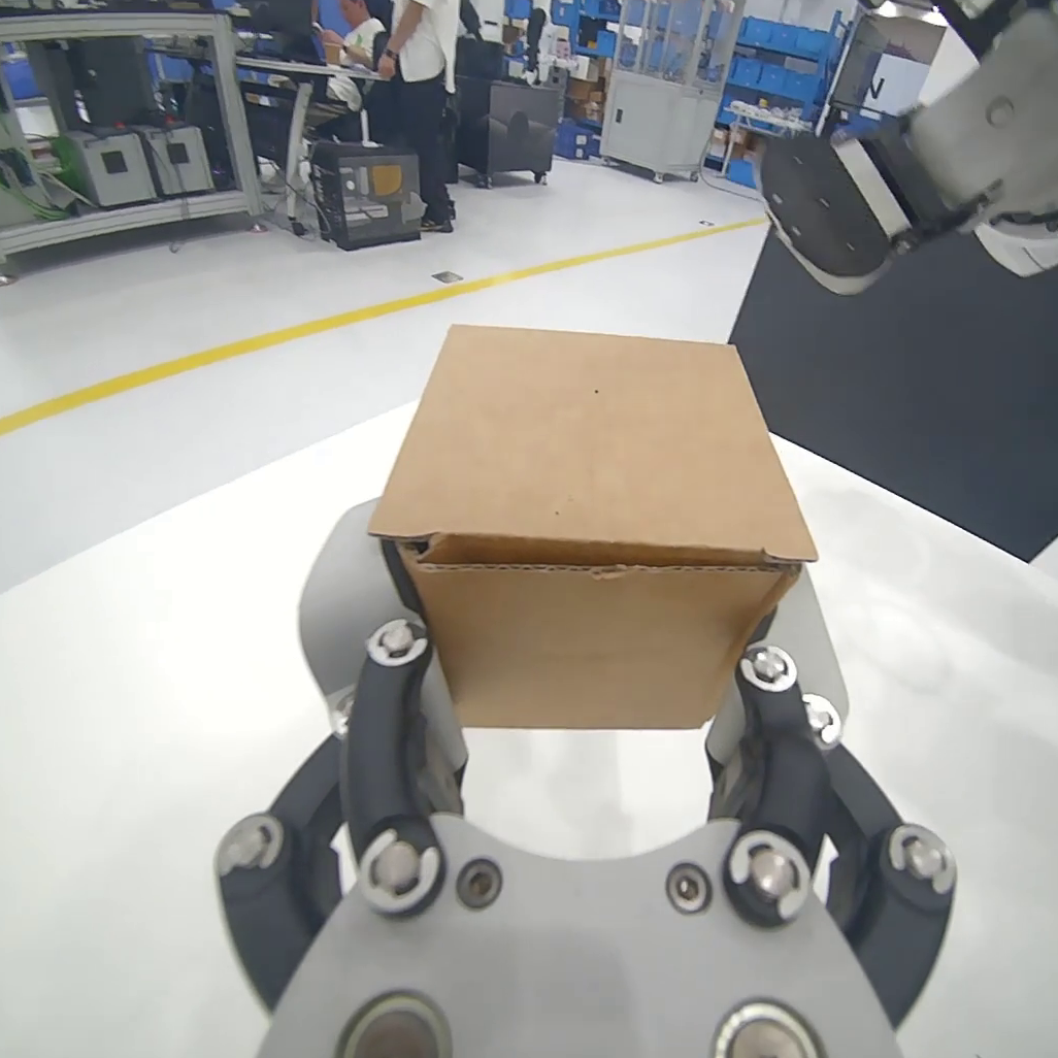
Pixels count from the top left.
### The carton: how wide? Round it. Answer in a sentence.
Side to side, the width of the carton is about 8 cm.

### How far does the carton lie from the point of view of this shot? Round it. Answer in a sentence.
The estimated depth of the carton from the camera is 9 cm.

